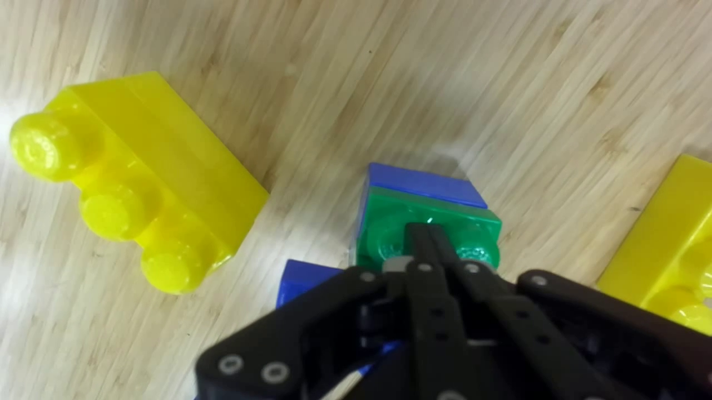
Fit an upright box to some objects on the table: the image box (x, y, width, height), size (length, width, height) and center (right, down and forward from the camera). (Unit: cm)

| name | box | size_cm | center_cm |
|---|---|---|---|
| yellow toy block | [11, 72, 258, 222] | [9.0, 2.7, 9.4] | [-8.9, -1.5, 19.6] |

